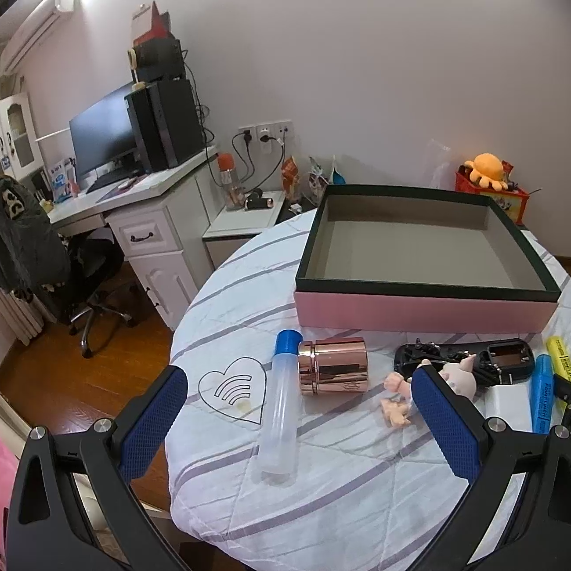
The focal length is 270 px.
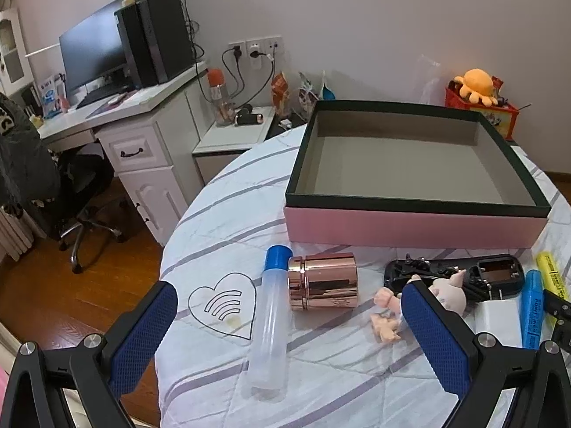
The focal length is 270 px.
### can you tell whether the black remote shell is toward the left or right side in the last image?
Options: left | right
right

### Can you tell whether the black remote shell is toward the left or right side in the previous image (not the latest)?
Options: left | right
right

